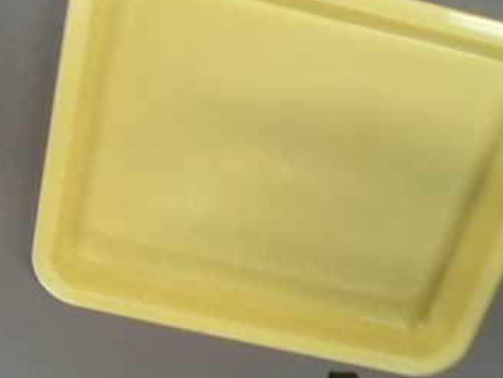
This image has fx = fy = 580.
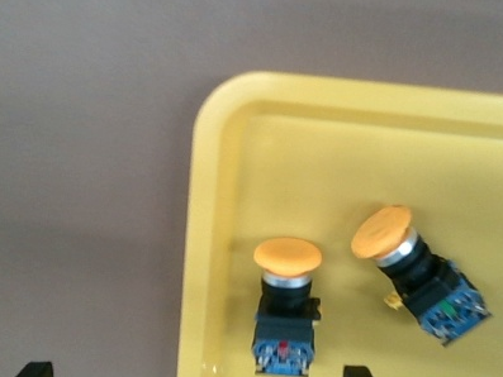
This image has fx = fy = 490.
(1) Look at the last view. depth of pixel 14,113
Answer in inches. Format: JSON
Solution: {"estimate_in": 11.7}
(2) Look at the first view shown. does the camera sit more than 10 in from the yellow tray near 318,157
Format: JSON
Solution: {"estimate": true}
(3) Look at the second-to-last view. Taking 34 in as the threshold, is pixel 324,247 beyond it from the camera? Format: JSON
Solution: {"estimate": false}
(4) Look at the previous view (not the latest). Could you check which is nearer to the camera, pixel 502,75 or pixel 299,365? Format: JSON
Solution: {"estimate": "pixel 502,75"}
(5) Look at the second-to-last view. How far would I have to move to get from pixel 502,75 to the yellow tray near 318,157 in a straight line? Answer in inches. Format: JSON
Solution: {"estimate_in": 5.3}
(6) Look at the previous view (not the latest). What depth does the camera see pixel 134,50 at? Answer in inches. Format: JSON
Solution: {"estimate_in": 15.2}
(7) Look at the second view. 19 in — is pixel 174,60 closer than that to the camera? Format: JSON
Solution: {"estimate": true}
